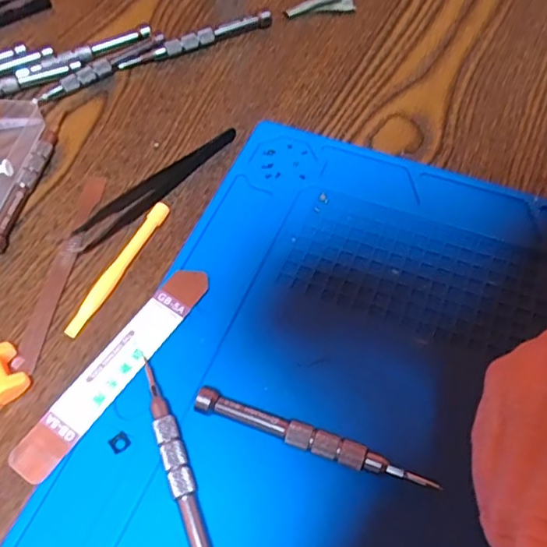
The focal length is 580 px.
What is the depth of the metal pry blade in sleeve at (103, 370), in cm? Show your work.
Opposite edges: (200, 271), (20, 474)
Physical size across the line of sight ≈ 12.4 cm
Size in pixels = √((200 − 20)² + (474 − 271)²) = 271 px
Distance = focal length × physical size ÷ size in pixels = 580 × 12.4 ÷ 271 = 26.5 cm
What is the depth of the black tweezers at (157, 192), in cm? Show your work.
Opposite edges: (67, 250), (236, 131)
Physical size across the line of sight ≈ 11.5 cm
Size in pixels = √((236 − 67)² + (250 − 131)²) = 207 px
Distance = focal length × physical size ÷ size in pixels = 580 × 11.5 ÷ 207 = 32.2 cm
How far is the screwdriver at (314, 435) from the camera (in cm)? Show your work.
Opposite edges: (195, 397), (441, 488)
Physical size across the line of sight ≈ 10.9 cm
Size in pixels = √((441 − 195)² + (488 − 397)²) = 262 px
Distance = focal length × physical size ÷ size in pixels = 580 × 10.9 ÷ 262 = 24.1 cm
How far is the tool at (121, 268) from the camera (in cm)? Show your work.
Opposite edges: (165, 203), (67, 336)
Physical size across the line of sight ≈ 8.4 cm
Size in pixels = √((165 − 67)² + (336 − 203)²) = 165 px
Distance = focal length × physical size ÷ size in pixels = 580 × 8.4 ÷ 165 = 29.5 cm
